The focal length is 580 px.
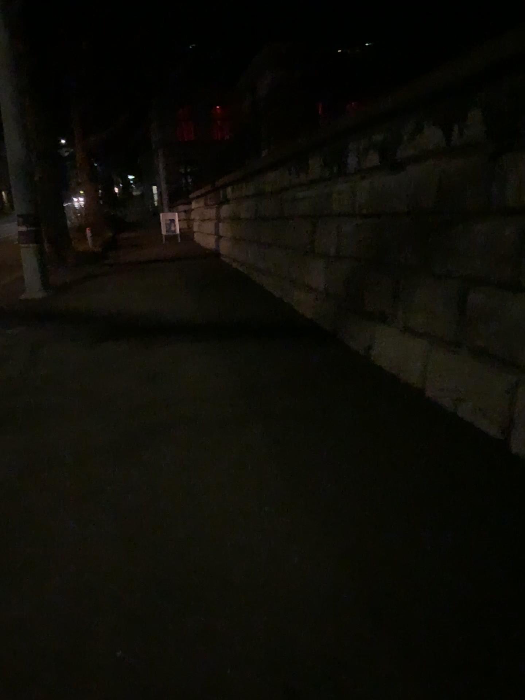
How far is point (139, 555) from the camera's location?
2654 mm

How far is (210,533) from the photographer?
280 cm

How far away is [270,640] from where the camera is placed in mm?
2070

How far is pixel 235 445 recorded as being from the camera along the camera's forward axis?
3.82 meters

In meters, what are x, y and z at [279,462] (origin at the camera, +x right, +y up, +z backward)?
(0.11, -0.72, -3.52)

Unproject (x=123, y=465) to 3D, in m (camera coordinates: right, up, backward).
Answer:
(-0.87, -0.77, -3.64)

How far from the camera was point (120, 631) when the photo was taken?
2.17 metres

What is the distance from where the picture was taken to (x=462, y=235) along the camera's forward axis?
4008mm

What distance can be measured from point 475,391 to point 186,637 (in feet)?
8.29

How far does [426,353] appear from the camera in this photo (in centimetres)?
450

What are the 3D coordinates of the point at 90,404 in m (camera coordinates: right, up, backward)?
(-1.42, -0.52, -4.82)

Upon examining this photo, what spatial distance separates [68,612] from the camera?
231 cm

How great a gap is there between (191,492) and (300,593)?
1.09 meters

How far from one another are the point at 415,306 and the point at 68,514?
3.03m

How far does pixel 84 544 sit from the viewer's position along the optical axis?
2781mm
